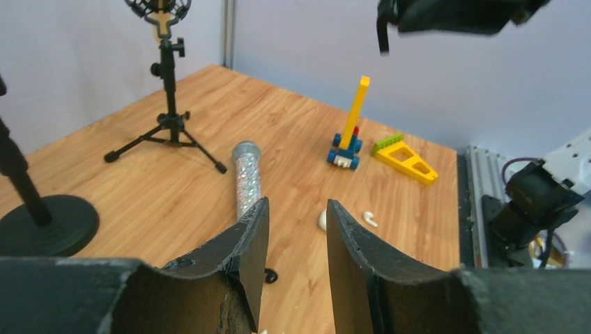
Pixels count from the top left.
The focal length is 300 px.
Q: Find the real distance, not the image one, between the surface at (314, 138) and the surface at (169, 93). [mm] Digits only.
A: 311
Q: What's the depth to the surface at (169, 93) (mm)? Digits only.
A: 488
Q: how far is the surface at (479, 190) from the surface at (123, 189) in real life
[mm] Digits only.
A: 685
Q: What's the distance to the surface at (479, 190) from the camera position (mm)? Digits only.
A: 643
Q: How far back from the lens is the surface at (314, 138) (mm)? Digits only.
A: 673
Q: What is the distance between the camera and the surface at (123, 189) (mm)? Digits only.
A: 468
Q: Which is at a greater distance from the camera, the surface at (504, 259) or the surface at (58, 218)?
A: surface at (504, 259)
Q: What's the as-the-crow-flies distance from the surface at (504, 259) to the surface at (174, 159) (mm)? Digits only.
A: 591
